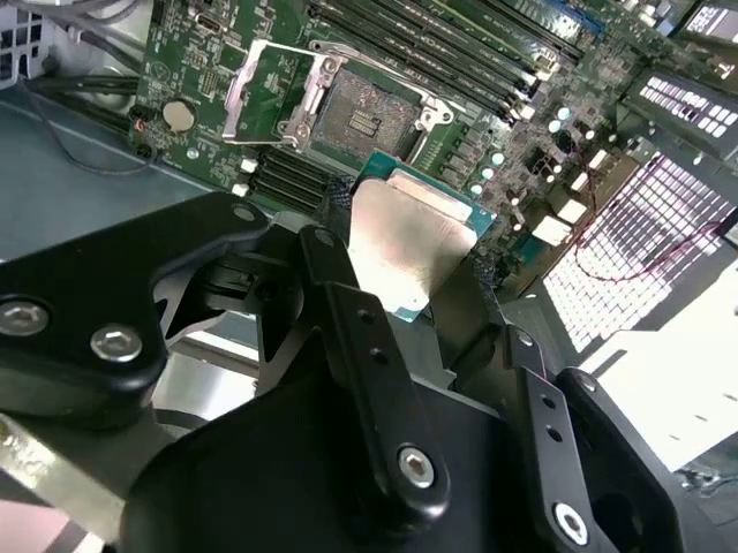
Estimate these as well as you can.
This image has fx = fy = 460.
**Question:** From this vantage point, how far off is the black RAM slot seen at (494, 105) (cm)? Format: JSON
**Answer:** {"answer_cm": 29.6}

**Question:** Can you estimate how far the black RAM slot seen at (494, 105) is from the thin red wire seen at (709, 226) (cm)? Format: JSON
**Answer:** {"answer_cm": 14.2}

